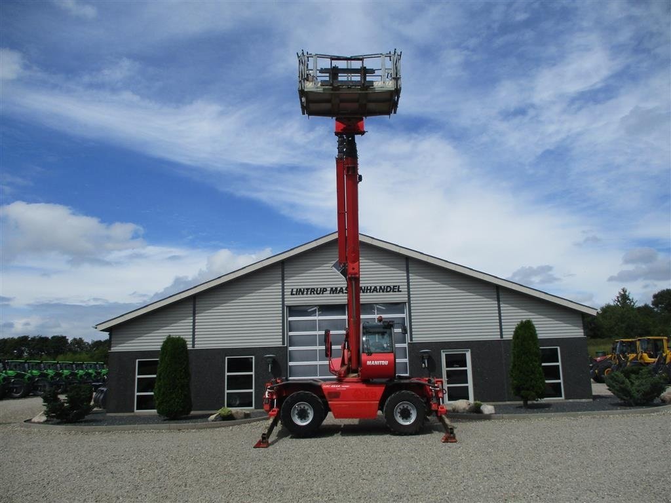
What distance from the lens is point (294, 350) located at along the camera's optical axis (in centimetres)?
1994

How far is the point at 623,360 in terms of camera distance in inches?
1123

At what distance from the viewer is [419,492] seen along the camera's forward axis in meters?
7.77

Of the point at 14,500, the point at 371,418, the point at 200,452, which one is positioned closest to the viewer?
the point at 14,500

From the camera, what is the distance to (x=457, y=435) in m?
12.7

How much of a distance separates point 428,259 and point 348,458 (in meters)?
10.9

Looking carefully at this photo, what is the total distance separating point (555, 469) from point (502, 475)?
3.16 ft

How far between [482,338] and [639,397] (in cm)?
533

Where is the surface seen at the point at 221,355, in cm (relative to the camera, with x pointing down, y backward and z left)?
(369, -1970, 406)

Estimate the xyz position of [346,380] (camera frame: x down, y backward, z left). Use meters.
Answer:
(3.19, -13.66, -0.27)

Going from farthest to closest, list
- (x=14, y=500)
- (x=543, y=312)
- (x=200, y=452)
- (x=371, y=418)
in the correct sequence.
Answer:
(x=543, y=312), (x=371, y=418), (x=200, y=452), (x=14, y=500)

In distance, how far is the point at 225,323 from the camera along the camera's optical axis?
19.9m

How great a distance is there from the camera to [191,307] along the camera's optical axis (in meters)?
20.0

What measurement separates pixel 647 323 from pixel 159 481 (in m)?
63.0

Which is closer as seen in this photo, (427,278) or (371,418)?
(371,418)

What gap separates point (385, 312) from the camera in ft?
66.1

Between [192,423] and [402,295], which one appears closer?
[192,423]

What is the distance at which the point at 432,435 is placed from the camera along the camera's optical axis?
41.7 ft

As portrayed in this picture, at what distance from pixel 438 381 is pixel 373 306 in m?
6.81

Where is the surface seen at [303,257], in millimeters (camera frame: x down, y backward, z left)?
(229, -20391, 1168)

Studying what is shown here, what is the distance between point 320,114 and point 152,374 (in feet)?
38.9

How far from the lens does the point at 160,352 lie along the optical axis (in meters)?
18.1

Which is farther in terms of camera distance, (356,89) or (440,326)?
(440,326)
